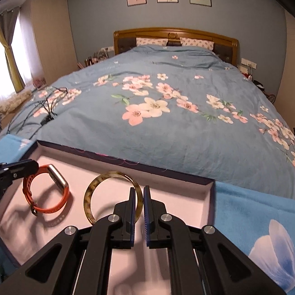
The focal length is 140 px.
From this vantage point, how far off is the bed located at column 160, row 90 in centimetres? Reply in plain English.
The bed located at column 160, row 90 sits about 53.2 cm away.

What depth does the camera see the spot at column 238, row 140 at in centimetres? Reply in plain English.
Estimated at 34.5 cm.

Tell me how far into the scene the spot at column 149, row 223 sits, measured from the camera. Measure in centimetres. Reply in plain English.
The depth is 7.2 cm.

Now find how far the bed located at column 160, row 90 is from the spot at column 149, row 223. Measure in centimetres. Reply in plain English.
Straight line: 53.7 cm.

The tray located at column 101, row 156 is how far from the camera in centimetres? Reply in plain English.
It's roughly 17.1 cm from the lens.

